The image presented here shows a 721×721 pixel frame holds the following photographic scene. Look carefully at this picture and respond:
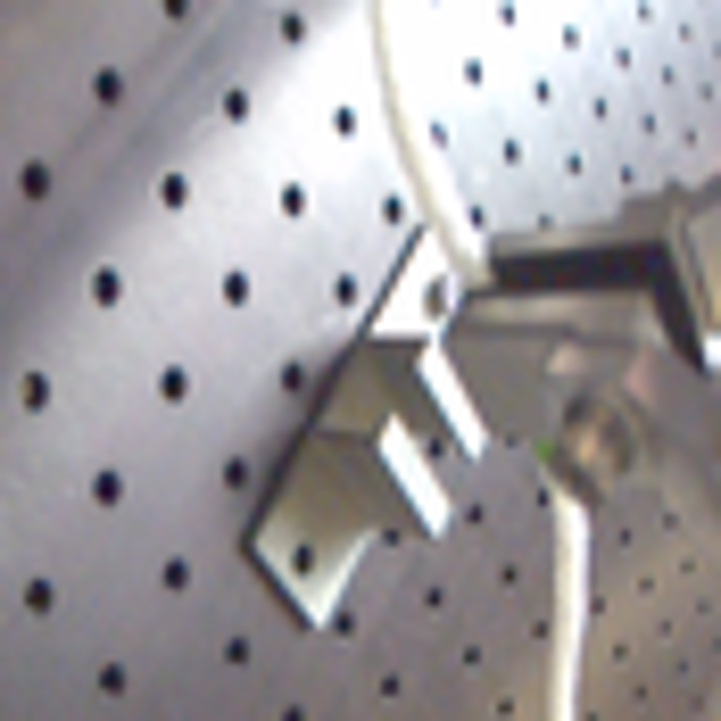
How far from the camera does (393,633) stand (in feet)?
0.805

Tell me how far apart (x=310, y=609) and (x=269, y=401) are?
0.042 meters

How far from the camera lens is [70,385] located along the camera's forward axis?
0.600 ft

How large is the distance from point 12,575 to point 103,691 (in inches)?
1.23

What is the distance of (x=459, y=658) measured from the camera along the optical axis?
0.264 m

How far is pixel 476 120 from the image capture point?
26.3cm

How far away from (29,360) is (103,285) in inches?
1.04

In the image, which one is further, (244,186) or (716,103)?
(716,103)

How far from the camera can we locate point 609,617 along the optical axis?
1.041 feet

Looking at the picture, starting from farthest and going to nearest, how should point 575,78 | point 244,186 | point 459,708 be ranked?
point 575,78 > point 459,708 > point 244,186

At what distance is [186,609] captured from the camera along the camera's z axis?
0.665 ft

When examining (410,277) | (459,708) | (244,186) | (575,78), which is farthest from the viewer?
(575,78)

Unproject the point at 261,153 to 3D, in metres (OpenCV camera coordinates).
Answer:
(-0.025, -0.039, 0.213)

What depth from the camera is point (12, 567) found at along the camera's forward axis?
17.5 cm

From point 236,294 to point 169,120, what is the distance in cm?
3.9

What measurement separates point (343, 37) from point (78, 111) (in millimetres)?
78

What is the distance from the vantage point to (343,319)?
23.1cm

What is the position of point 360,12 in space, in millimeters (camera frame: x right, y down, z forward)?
(0, -72, 233)

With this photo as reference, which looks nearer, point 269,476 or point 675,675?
point 269,476

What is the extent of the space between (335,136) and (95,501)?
0.095 m

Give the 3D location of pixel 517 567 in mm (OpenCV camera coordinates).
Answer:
(52, 51, 280)

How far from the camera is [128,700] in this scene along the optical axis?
193mm
